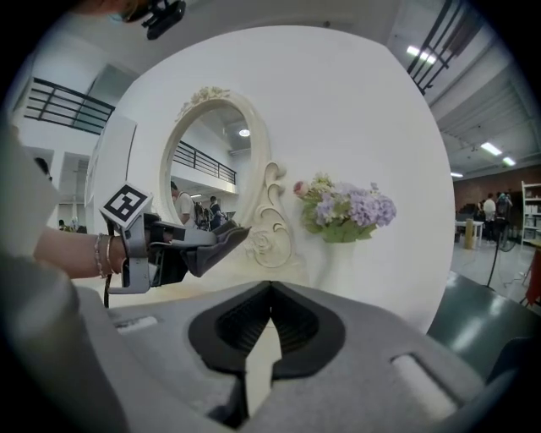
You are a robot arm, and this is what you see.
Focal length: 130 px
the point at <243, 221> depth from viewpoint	37.6cm
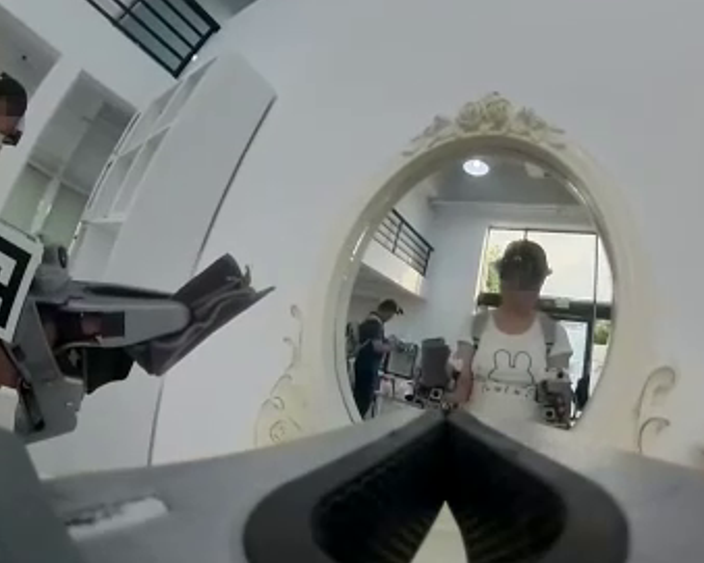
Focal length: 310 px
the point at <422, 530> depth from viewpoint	9.4cm
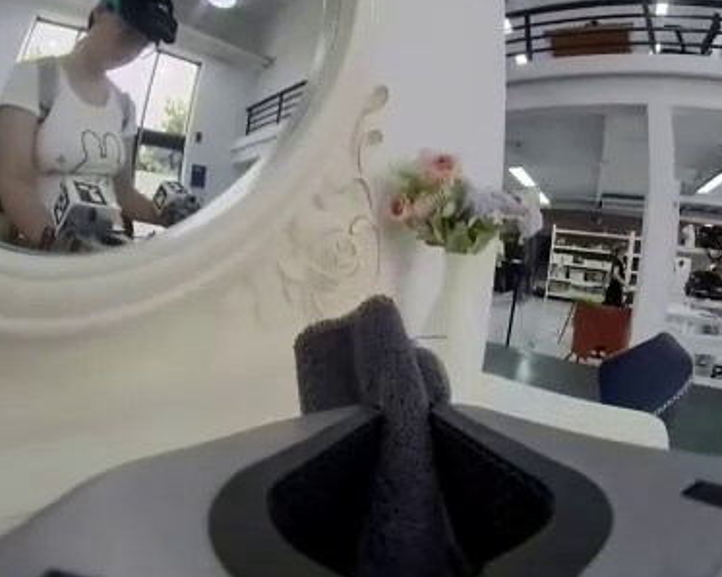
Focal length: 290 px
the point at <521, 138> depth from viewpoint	339.1cm
